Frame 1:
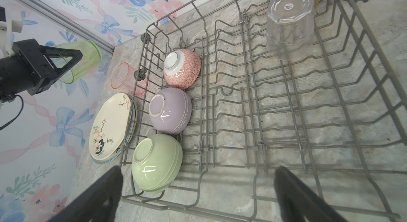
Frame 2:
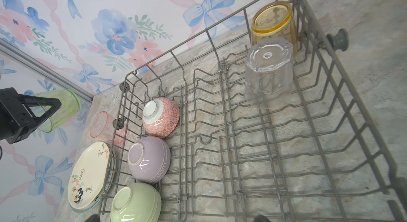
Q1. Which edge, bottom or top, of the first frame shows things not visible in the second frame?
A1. bottom

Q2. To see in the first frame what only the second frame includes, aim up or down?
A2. up

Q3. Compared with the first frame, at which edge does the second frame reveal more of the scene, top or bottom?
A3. top

